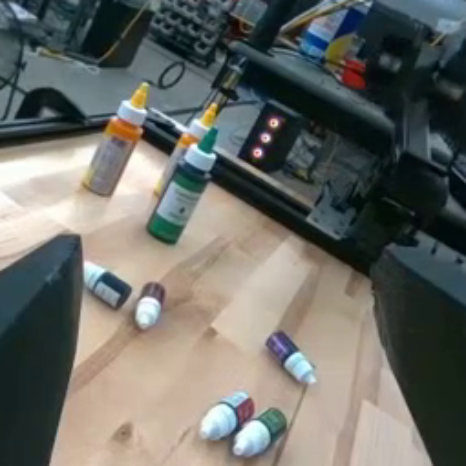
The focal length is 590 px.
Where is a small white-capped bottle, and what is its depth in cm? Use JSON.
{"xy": [234, 410], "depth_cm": 36.7}
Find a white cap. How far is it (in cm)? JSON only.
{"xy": [148, 304], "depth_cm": 43.7}
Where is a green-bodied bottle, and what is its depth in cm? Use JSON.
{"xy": [185, 189], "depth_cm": 56.9}
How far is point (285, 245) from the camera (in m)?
0.76
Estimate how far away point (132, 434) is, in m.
0.33
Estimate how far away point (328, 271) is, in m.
0.74
